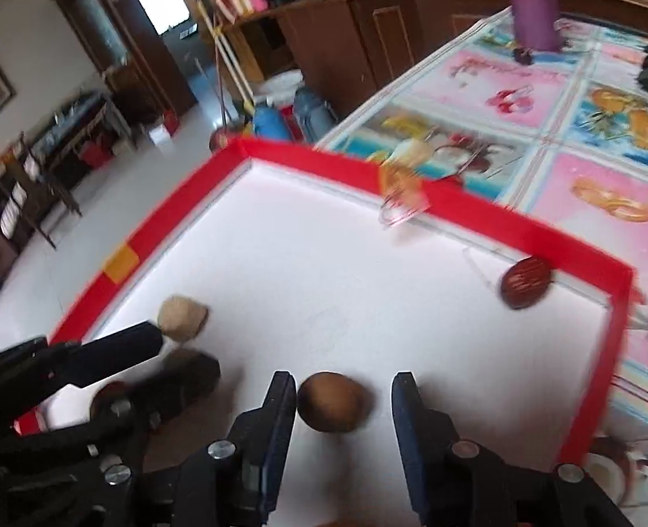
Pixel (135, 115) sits 3.484 metres from the camera.
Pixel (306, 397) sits 0.123 metres from the camera.
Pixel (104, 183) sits 2.855 metres from the camera.
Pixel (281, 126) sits 1.555 metres from the camera.
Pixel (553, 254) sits 0.135 metres from the camera.
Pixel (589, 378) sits 0.107 metres from the camera.
